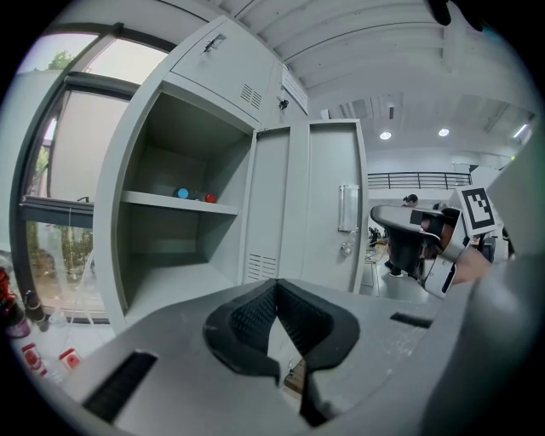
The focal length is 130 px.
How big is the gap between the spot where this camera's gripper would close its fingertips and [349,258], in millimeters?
165

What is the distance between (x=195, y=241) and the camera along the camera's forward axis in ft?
1.838

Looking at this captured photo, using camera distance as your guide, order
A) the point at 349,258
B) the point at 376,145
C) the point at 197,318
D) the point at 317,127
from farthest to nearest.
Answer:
1. the point at 376,145
2. the point at 317,127
3. the point at 349,258
4. the point at 197,318

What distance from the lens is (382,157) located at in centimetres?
476.2

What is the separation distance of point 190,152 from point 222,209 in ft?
1.215

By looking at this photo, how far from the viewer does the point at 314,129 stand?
25.8 cm

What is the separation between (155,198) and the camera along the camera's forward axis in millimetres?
193

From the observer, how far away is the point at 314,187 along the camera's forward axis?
0.254 meters

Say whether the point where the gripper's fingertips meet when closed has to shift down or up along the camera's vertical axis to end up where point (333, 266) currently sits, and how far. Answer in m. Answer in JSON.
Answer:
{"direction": "down", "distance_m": 0.042}

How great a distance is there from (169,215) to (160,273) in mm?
286

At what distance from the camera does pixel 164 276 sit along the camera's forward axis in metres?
0.276

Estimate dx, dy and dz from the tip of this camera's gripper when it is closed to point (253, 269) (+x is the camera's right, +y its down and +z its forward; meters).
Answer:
(-0.056, 0.074, 0.184)

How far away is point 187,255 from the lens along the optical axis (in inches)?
19.38

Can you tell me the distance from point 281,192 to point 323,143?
0.476 feet

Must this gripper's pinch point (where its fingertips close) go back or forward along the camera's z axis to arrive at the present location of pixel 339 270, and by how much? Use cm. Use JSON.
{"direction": "forward", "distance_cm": 10.4}

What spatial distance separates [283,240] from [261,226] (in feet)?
0.221

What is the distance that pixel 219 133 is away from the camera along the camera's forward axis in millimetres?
330

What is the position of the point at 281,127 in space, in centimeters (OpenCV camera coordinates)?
(2.0, -21.9, 27.8)

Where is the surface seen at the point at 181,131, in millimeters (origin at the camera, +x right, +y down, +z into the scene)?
(-290, -269, 312)

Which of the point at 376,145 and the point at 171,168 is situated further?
the point at 376,145

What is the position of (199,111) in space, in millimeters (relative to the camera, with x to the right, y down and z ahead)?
(-175, -251, 229)

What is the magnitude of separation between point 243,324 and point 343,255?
0.695 ft

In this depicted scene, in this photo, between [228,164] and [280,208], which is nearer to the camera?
[280,208]

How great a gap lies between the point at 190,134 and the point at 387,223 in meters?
0.543

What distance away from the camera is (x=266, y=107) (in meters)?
0.326

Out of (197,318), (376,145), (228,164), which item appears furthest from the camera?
(376,145)

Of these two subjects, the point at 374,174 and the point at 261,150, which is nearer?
the point at 261,150
